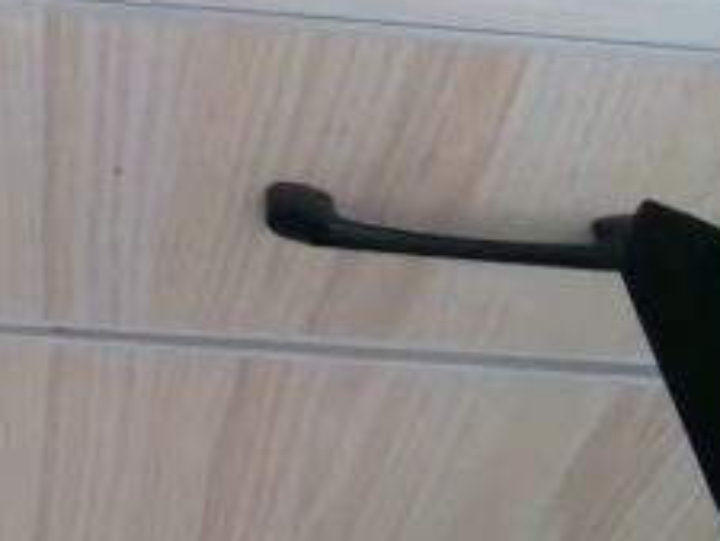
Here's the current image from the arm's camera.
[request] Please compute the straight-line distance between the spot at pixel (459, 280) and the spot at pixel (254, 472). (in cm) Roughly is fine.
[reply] ~12 cm
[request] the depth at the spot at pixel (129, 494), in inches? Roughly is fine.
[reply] About 16 in from the camera.
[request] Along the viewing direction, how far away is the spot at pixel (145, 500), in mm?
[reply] 422 mm.
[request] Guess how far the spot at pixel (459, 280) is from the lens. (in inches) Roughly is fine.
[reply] Roughly 14 in.
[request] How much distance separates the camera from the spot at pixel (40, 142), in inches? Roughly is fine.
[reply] It's about 11 in away.
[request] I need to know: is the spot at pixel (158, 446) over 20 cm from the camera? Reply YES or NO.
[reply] YES
